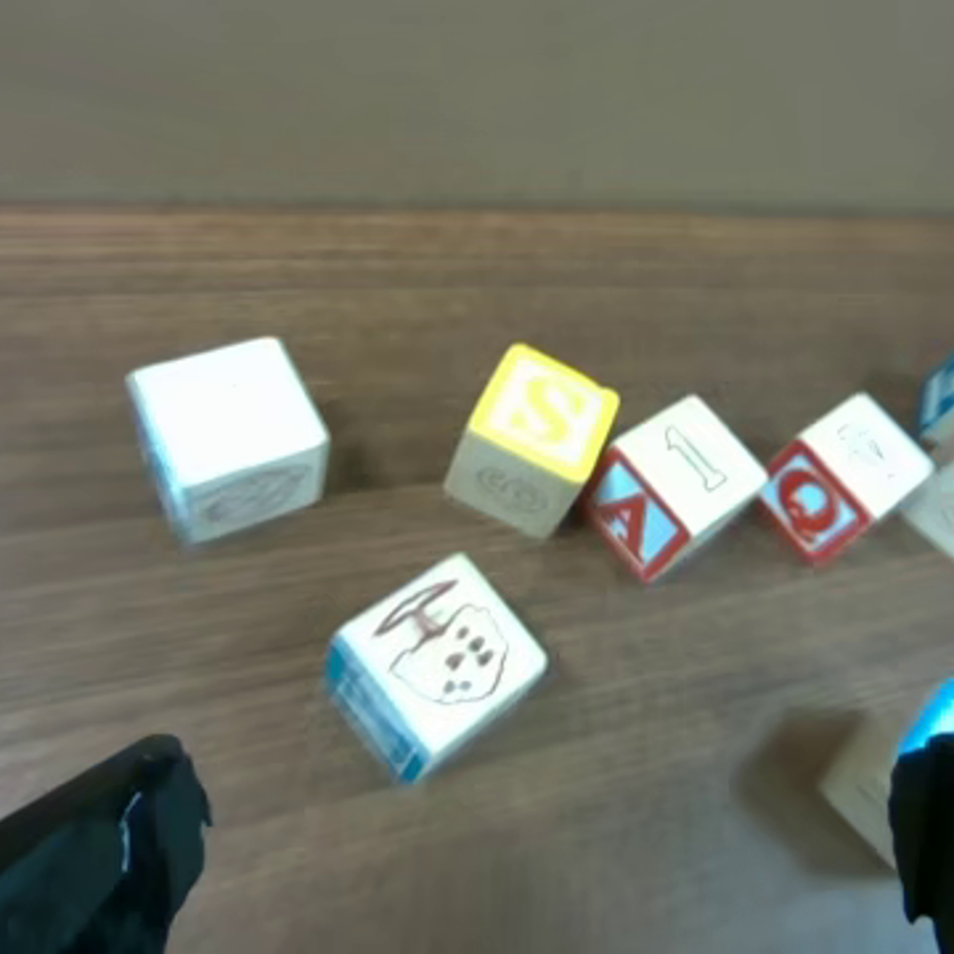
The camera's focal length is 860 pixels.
The alignment correction needed for the pale cube seen at <231, 425> in the end effector's frame is 6.7 centimeters to the left and 0.5 centimeters up.
Looking down the gripper's axis, the fingertips are behind the pale cube seen at <231, 425> by 9.2 centimeters.
